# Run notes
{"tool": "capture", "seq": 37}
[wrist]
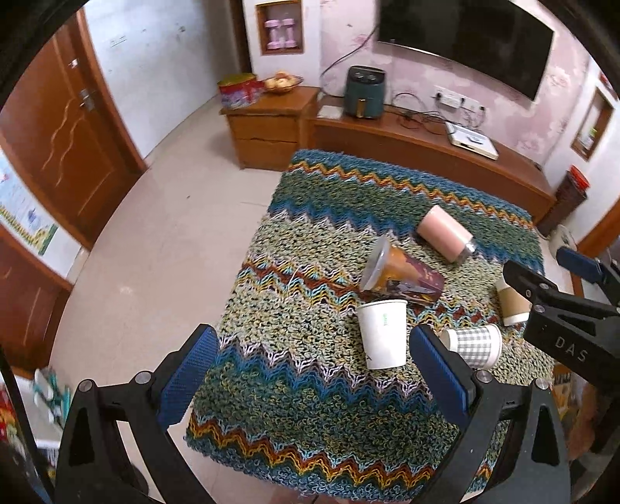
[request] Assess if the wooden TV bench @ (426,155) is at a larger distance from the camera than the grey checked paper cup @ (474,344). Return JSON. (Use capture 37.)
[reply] {"value": true}
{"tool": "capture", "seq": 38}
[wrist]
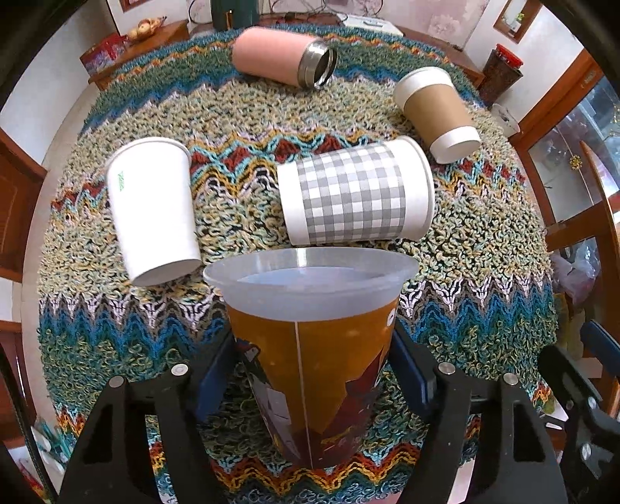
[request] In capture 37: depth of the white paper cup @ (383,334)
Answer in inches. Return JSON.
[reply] {"value_in": 10.8}
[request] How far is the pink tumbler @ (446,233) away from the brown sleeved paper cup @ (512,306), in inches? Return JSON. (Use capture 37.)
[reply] {"value_in": 7.0}
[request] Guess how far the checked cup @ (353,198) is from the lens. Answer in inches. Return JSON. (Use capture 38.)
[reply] {"value_in": 4.8}
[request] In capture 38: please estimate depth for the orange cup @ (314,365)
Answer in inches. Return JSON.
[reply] {"value_in": 2.9}
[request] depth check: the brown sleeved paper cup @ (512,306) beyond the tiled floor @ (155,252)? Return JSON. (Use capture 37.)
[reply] {"value": false}
